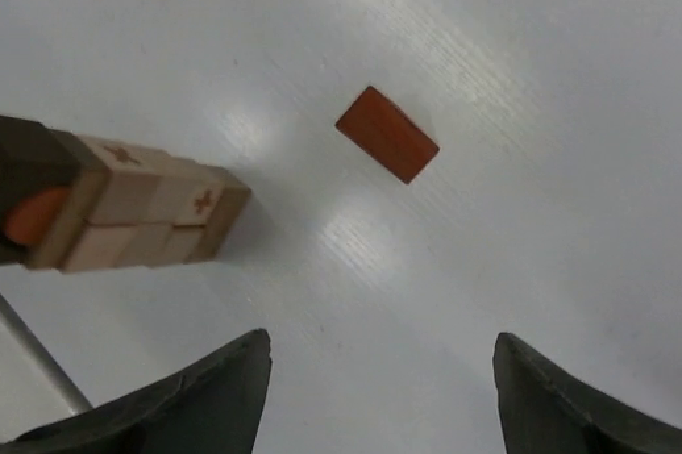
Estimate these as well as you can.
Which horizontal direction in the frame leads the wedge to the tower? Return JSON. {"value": "left"}
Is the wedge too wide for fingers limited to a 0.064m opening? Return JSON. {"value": false}
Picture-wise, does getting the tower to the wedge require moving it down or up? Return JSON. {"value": "up"}
